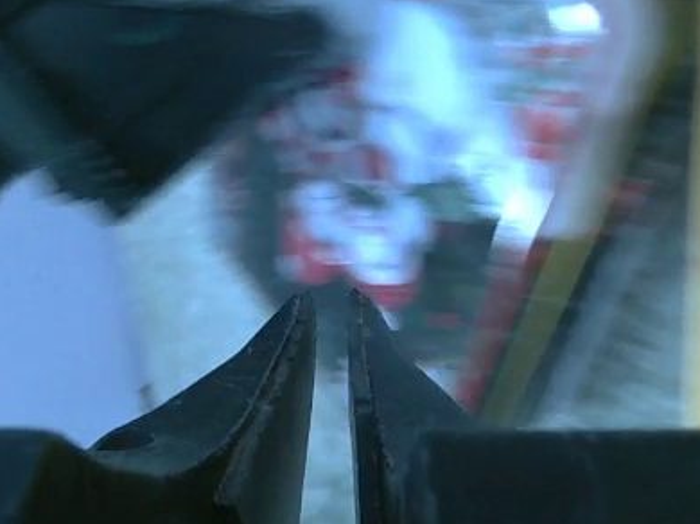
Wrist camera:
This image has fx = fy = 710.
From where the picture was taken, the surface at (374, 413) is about 0.085 m away.
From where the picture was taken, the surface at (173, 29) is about 0.196 m away.
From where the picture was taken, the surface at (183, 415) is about 0.084 m away.
